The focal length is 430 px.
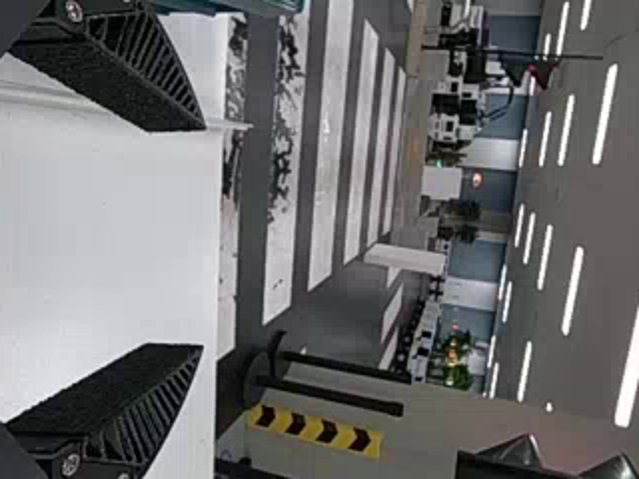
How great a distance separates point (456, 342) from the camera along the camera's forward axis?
10.364m

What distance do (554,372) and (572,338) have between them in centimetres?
88.8

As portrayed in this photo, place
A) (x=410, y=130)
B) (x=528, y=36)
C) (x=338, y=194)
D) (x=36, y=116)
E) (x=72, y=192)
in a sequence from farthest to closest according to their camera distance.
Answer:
(x=528, y=36), (x=410, y=130), (x=338, y=194), (x=72, y=192), (x=36, y=116)

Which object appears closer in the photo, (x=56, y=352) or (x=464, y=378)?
(x=56, y=352)

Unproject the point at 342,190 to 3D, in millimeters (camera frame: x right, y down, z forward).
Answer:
(209, -428, 3798)

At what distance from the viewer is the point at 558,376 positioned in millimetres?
5875

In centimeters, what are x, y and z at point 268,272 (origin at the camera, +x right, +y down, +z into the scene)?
(-29.3, 19.5, 258.7)

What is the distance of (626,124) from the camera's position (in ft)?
14.894

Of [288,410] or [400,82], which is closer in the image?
[288,410]

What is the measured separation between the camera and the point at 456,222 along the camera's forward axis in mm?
13370

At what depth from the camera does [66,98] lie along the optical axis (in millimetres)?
354

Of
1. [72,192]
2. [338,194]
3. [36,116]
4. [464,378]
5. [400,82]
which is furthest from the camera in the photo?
[464,378]

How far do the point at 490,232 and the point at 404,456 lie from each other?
39.056 feet

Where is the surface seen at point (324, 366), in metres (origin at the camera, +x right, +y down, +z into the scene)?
(0.038, 0.820, 2.804)

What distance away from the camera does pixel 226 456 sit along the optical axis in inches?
93.54

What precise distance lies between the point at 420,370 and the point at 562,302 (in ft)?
12.398

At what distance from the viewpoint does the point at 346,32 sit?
10.833ft

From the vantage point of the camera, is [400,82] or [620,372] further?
[400,82]

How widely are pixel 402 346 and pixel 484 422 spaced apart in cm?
704.1

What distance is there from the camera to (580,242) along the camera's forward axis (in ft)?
18.768

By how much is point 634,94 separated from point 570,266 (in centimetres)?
260.2

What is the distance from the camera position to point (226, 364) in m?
2.258

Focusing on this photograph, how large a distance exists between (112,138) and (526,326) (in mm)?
9504
